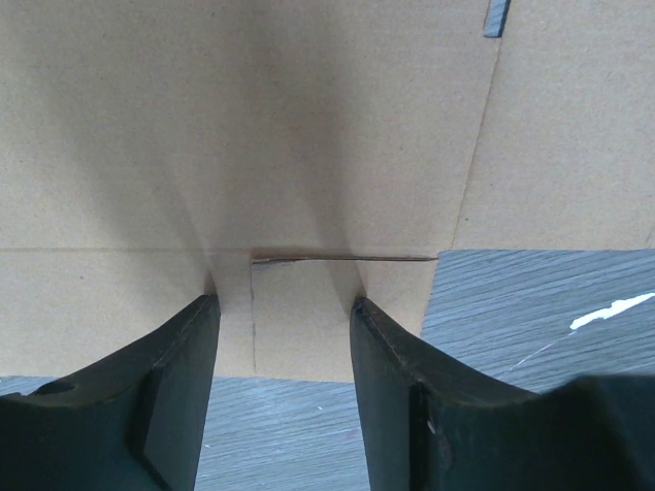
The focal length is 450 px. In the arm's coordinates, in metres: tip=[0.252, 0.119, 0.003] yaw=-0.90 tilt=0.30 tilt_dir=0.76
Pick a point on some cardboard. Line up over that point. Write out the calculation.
Cardboard: pixel (135, 143)
Spot straight below the gripper: (280, 307)
Offset right in the image ≈ -0.036 m
Offset up in the image ≈ 0.057 m
Image right, in the arm's axes = (cos(yaw), sin(yaw)) = (cos(-0.90), sin(-0.90)) = (0.622, -0.783)
Image up, in the arm's axes = (-sin(yaw), cos(yaw)) = (0.783, 0.622)
Move = offset right × image right + offset up × image up = -0.036 × (0.622, -0.783) + 0.057 × (0.783, 0.622) = (0.022, 0.064) m
Goal = tip + move = (0.252, 0.119) + (0.022, 0.064) = (0.274, 0.183) m
Length of the move = √(0.022² + 0.064²) = 0.068 m
Already lined up (within 0.02 m)? 0.068 ≥ 0.02, so no
